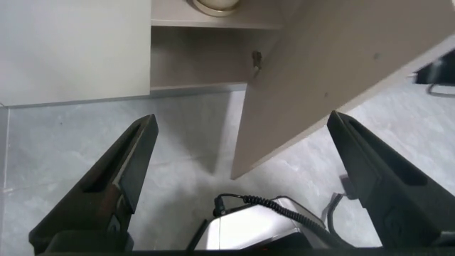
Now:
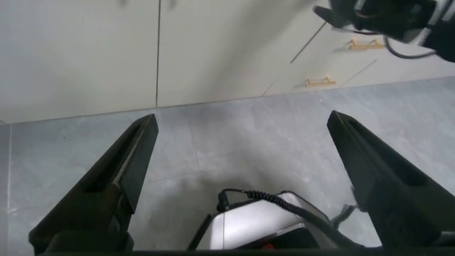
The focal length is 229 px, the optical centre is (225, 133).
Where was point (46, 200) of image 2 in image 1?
[42, 181]
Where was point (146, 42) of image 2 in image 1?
[139, 23]
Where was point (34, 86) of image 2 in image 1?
[33, 65]
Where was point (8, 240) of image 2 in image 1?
[3, 219]
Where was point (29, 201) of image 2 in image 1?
[25, 182]
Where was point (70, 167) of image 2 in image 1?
[65, 151]
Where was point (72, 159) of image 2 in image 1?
[67, 143]
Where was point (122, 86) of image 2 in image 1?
[117, 69]
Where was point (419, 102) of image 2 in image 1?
[405, 98]
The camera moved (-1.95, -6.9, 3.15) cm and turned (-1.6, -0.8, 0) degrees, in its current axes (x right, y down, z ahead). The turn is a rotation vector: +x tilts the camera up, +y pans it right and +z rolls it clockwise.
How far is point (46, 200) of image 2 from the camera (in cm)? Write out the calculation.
In image 1: (42, 181)
Lens distortion: small
Without the rotation = (42, 181) rotated by (1.6, 0.8, 0) degrees = (48, 174)
Parallax in y = 174 - 200 = -26 px
Pixels from centre = 174 - 133 = 41 px
Depth = (focal length · move down - pixels from centre · move ahead) / parallax = (229 · (-6.9) - 41 · 3.15) / (-26) = (-1580.1 - 129.15) / (-26) = -1709.25 / (-26) = 65.7 cm
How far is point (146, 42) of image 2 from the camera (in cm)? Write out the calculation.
In image 1: (139, 23)
Lens distortion: small
Without the rotation = (139, 23) rotated by (1.6, 0.8, 0) degrees = (141, 16)
Parallax in y = 16 - 42 = -26 px
Pixels from centre = 16 - 133 = -117 px
Depth = (focal length · move down - pixels from centre · move ahead) / parallax = (229 · (-6.9) - (-117) · 3.15) / (-26) = (-1580.1 - (-368.55)) / (-26) = -1211.55 / (-26) = 46.6 cm
